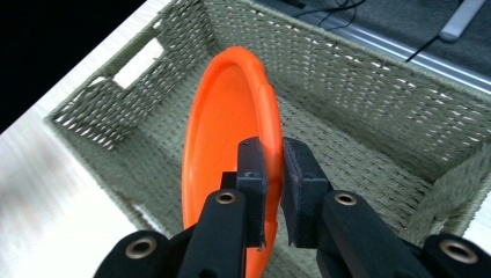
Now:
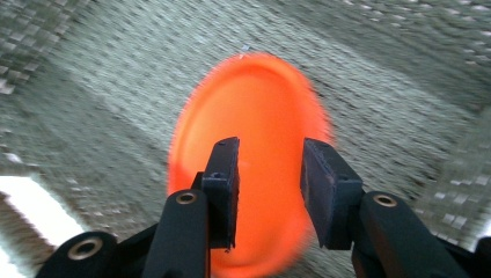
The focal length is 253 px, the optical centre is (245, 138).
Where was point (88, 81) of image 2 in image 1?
[164, 144]
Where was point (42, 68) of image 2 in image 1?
[133, 133]
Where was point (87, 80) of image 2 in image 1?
[164, 143]
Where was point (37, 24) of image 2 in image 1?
[138, 106]
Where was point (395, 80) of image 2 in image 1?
[378, 158]
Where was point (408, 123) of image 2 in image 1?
[387, 187]
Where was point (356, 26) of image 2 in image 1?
[350, 120]
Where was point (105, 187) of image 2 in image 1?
[174, 219]
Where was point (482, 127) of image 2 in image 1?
[432, 193]
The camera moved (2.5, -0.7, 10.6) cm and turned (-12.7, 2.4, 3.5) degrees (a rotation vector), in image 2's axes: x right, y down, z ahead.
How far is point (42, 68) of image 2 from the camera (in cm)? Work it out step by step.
Match in image 1: (133, 133)
Lens distortion: small
Corrected for the turn = (133, 133) rotated by (12.7, -2.4, -3.5) degrees = (115, 83)
Shift in x = 115 - 42 = 73 px
Pixels from centre = 115 - 245 = -130 px
Depth = (focal length * move right - pixels from centre * move ahead) / shift = (253 * 2.5 - (-130) * 10.6) / 73 = (632.5 - (-1378)) / 73 = 2010.5 / 73 = 27.5 cm
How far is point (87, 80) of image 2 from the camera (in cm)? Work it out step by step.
Match in image 1: (164, 143)
Lens distortion: small
Corrected for the turn = (164, 143) rotated by (12.7, -2.4, -3.5) degrees = (149, 91)
Shift in x = 149 - 87 = 62 px
Pixels from centre = 149 - 245 = -96 px
Depth = (focal length * move right - pixels from centre * move ahead) / shift = (253 * 2.5 - (-96) * 10.6) / 62 = (632.5 - (-1017.6)) / 62 = 1650.1 / 62 = 26.6 cm
